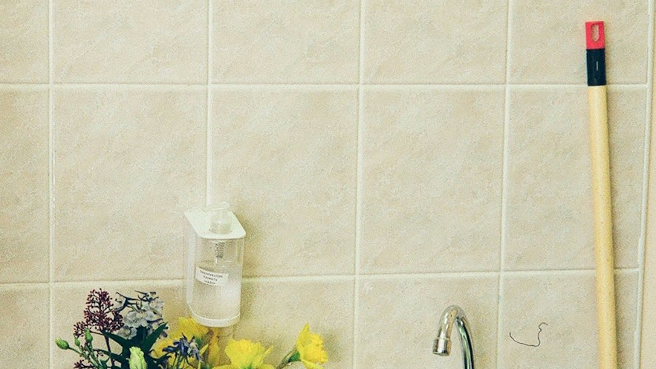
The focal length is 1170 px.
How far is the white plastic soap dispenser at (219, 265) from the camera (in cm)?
158.9
